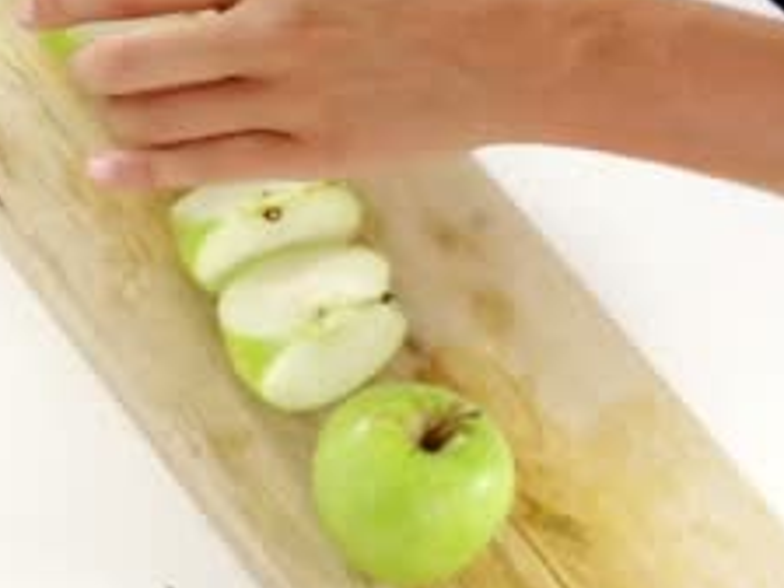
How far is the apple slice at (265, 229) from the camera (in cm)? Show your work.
Edge pixels: (179, 261), (356, 193)
True span ~ 9.2 cm
Apparent span = sqrt((356 - 179)**2 + (261 - 193)**2) = 190 px
Focal length ~ 2030 px
Depth = focal length * true span / apparent span = 2030 * 9.2 / 190 = 98.3 cm
